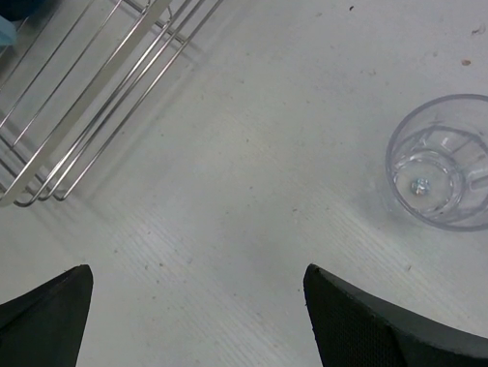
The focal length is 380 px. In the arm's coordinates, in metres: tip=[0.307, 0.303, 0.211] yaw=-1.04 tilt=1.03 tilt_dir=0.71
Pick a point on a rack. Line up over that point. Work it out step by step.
Rack: at (59, 94)
Where the gripper would land: (260, 263)
Error right in the image ≈ -0.213 m
Error up in the image ≈ 0.183 m
Image right, in the arm's axes = (cos(yaw), sin(yaw)) = (cos(-1.04), sin(-1.04)) = (0.506, -0.862)
Image up, in the arm's axes = (-sin(yaw), cos(yaw)) = (0.862, 0.506)
Move = error right · image right + error up · image up = -0.213 · (0.506, -0.862) + 0.183 · (0.862, 0.506) = (0.050, 0.276) m
Goal = tip + move = (0.307, 0.303) + (0.050, 0.276) = (0.357, 0.579) m
Length of the move = √(0.050² + 0.276²) = 0.280 m
Lined up before moving (within 0.02 m)? 0.280 ≥ 0.02, so no
